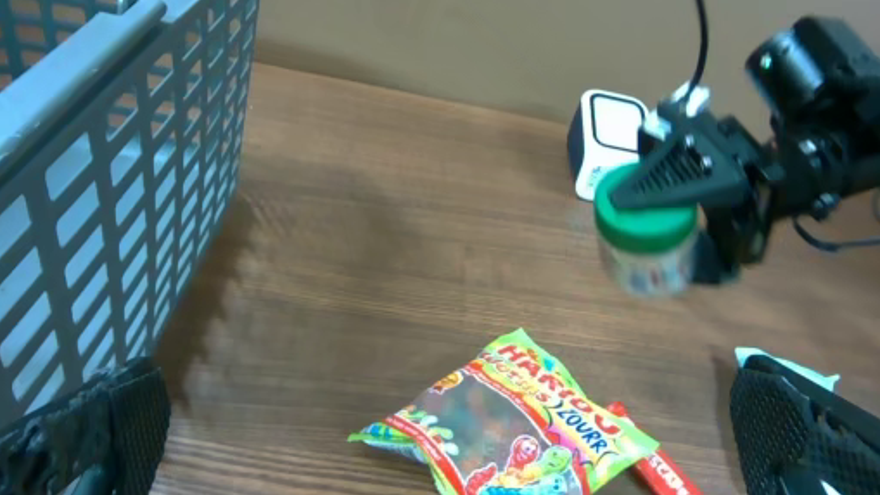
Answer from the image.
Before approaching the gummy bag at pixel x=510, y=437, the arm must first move 36mm right and 229mm down.
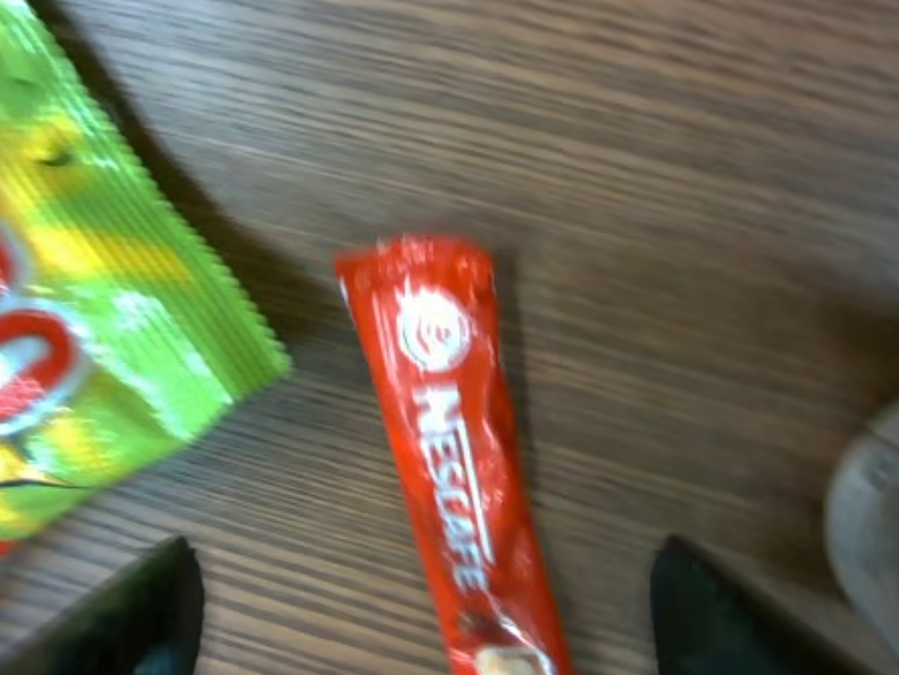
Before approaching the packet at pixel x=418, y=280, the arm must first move 3mm left and 24mm up.
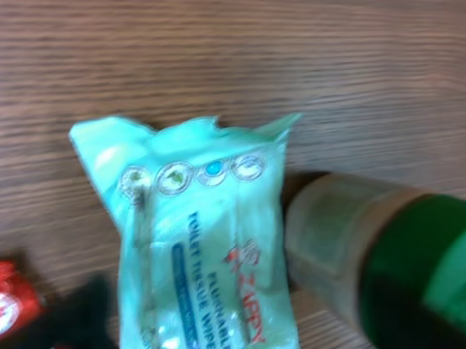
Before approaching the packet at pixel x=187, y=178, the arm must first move 19mm left and 21mm up.
